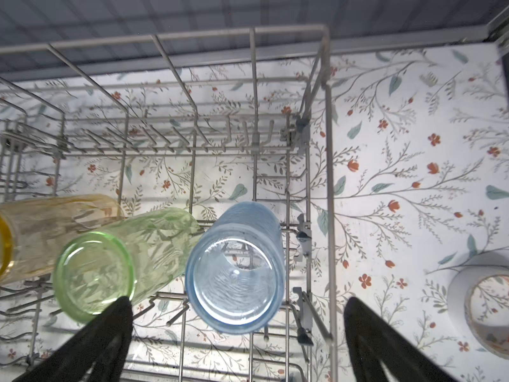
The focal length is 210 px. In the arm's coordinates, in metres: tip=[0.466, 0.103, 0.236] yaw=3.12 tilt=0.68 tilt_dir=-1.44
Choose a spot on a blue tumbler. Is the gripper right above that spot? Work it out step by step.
Blue tumbler: at (235, 268)
Where the gripper would land: (244, 283)
Error right in the image ~ -0.006 m
Error up in the image ~ 0.009 m
Image right, in the arm's axes = (cos(yaw), sin(yaw)) = (cos(3.12), sin(3.12)) = (-1.000, 0.022)
Image up, in the arm's axes = (-sin(yaw), cos(yaw)) = (-0.022, -1.000)
Move = error right * image right + error up * image up = -0.006 * (-1.000, 0.022) + 0.009 * (-0.022, -1.000) = (0.006, -0.009) m
Target = tip + move = (0.466, 0.103) + (0.006, -0.009) = (0.472, 0.094) m
Distance to move = sqrt(0.006**2 + (-0.009)**2) = 0.011 m
Lined up (within 0.02 m)? 0.011 < 0.02, so yes
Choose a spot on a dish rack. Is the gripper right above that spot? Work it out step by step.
Dish rack: at (184, 139)
Where the gripper would land: (244, 283)
Error right in the image ~ -0.110 m
Error up in the image ~ 0.170 m
Image right, in the arm's axes = (cos(yaw), sin(yaw)) = (cos(3.12), sin(3.12)) = (-1.000, 0.022)
Image up, in the arm's axes = (-sin(yaw), cos(yaw)) = (-0.022, -1.000)
Move = error right * image right + error up * image up = -0.110 * (-1.000, 0.022) + 0.170 * (-0.022, -1.000) = (0.106, -0.172) m
Target = tip + move = (0.466, 0.103) + (0.106, -0.172) = (0.572, -0.069) m
Distance to move = sqrt(0.106**2 + (-0.172)**2) = 0.202 m
Lined up (within 0.02 m)? 0.202 >= 0.02, so no
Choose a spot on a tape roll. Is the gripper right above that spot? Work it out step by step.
Tape roll: at (481, 314)
Where the gripper would land: (244, 283)
Error right in the image ~ 0.282 m
Error up in the image ~ -0.065 m
Image right, in the arm's axes = (cos(yaw), sin(yaw)) = (cos(3.12), sin(3.12)) = (-1.000, 0.022)
Image up, in the arm's axes = (-sin(yaw), cos(yaw)) = (-0.022, -1.000)
Move = error right * image right + error up * image up = 0.282 * (-1.000, 0.022) + (-0.065) * (-0.022, -1.000) = (-0.281, 0.071) m
Target = tip + move = (0.466, 0.103) + (-0.281, 0.071) = (0.185, 0.174) m
Distance to move = sqrt((-0.281)**2 + 0.071**2) = 0.290 m
Lined up (within 0.02 m)? 0.290 >= 0.02, so no
